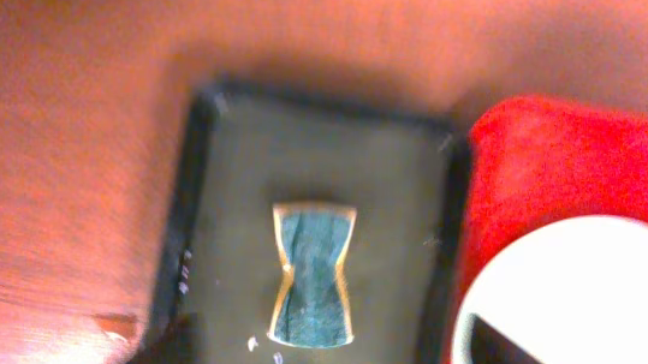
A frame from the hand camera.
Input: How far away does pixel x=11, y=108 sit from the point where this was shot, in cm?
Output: 29.1cm
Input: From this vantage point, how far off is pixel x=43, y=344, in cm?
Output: 27.9cm
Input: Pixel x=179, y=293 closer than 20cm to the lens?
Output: No
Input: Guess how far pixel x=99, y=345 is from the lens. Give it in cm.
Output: 27.9cm
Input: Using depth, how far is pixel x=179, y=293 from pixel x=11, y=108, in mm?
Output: 186mm
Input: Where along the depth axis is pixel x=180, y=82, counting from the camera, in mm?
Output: 293mm
